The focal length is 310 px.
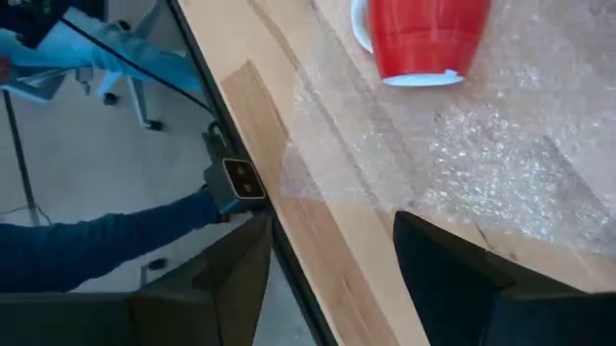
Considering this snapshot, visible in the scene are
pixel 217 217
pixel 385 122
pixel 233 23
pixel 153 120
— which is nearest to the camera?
pixel 385 122

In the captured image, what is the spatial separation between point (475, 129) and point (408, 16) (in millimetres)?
102

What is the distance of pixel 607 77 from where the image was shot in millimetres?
213

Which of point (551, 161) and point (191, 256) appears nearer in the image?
point (551, 161)

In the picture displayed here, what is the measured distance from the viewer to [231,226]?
1208 millimetres

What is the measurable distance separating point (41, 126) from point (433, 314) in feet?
7.729

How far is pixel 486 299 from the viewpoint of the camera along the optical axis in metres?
0.061

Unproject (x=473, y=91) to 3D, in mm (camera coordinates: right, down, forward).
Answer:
(132, -66, 247)

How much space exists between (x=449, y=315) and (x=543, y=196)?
0.666ft

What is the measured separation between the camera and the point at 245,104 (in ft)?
1.100

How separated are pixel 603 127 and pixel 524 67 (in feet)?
0.215

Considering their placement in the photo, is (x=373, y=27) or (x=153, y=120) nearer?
(x=373, y=27)

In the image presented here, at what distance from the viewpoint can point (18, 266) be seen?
25.40 inches

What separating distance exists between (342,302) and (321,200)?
0.302 feet

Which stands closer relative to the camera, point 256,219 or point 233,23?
point 256,219

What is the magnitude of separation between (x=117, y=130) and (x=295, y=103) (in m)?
1.533

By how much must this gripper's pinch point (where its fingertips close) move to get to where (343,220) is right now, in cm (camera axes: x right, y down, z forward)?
(2.2, 2.3, 17.3)

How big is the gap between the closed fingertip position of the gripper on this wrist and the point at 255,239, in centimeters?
3.7

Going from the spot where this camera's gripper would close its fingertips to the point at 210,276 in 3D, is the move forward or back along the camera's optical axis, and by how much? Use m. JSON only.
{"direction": "back", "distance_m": 0.048}

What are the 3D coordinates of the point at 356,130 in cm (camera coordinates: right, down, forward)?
(4.5, -4.0, 28.4)

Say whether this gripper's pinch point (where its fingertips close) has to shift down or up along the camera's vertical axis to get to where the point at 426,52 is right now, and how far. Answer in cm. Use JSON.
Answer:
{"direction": "up", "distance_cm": 10.0}

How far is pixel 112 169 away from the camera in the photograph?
1522mm

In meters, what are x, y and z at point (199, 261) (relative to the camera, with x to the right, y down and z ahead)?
(-0.023, 0.019, 0.068)

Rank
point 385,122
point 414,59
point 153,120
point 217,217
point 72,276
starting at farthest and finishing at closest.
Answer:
point 153,120 → point 217,217 → point 72,276 → point 385,122 → point 414,59

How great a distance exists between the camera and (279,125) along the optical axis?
31.6cm

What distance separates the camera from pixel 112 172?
4.987 feet

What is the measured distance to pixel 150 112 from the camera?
4.732ft
